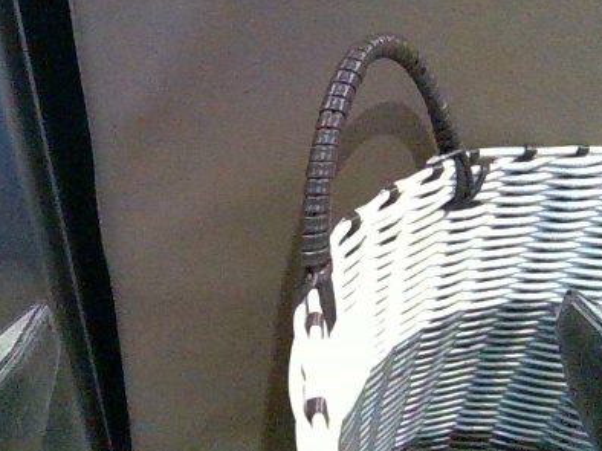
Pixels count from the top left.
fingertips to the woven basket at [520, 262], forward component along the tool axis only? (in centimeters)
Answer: 19
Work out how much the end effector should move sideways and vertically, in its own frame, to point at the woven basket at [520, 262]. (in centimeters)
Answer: right by 14; down by 14
